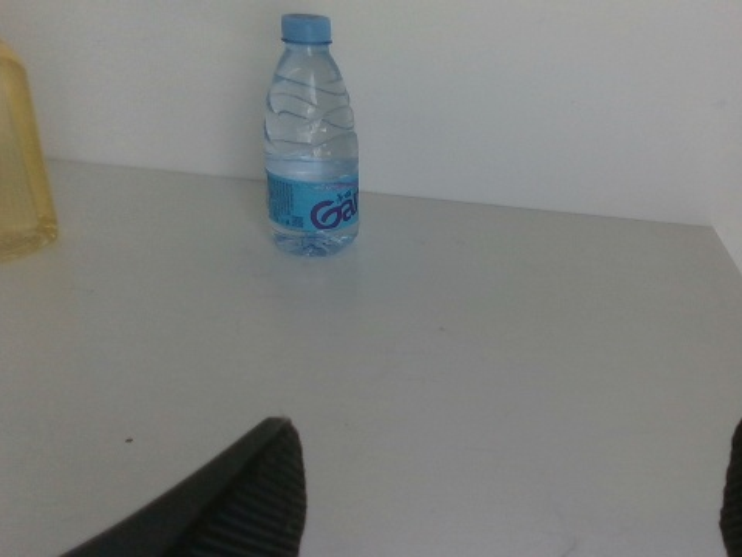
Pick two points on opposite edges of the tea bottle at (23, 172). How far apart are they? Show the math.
Actual size ≈ 12.8 cm
Opposite edges: (23, 67), (23, 256)
Size in pixels = 256 - 67 = 189 px
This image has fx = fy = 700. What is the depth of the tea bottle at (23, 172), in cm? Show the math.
Distance = focal length × actual size / size in pixels = 700 × 12.8 / 189 = 47.4 cm
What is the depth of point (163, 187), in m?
0.632
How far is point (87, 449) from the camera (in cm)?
32.3
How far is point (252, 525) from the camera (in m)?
0.096
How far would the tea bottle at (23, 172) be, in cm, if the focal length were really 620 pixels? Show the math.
Distance = focal length × actual size / size in pixels = 620 × 12.8 / 189 = 42.0 cm
